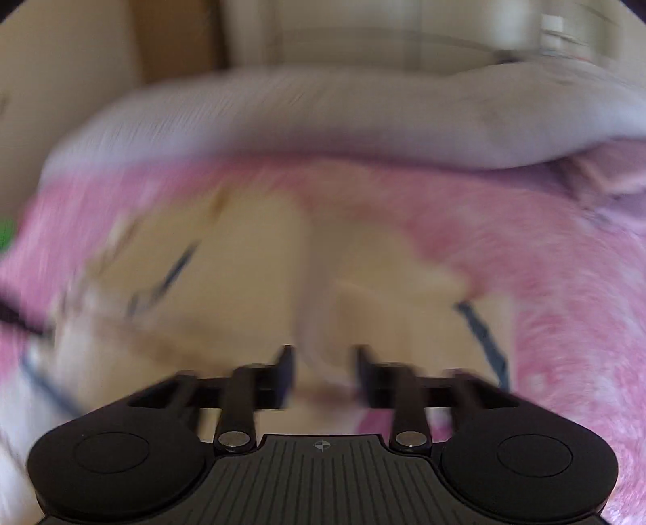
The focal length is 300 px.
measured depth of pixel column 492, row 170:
0.49m
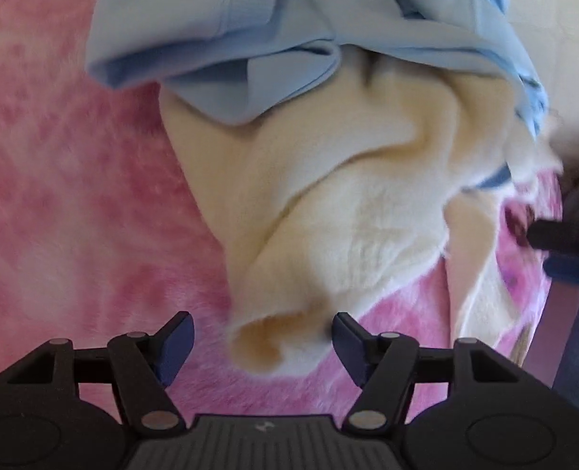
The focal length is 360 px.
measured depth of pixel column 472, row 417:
0.06m
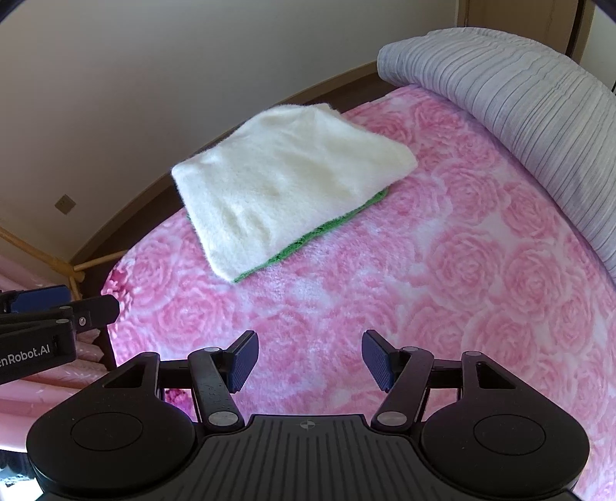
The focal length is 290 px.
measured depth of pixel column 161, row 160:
1.14m
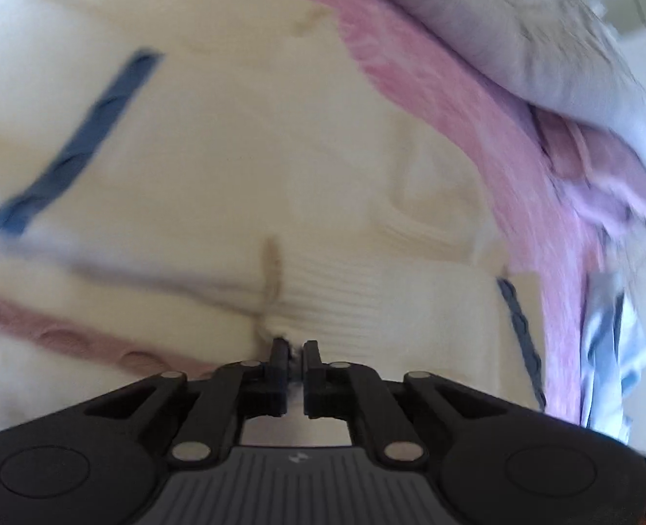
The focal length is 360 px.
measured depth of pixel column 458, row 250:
0.26m
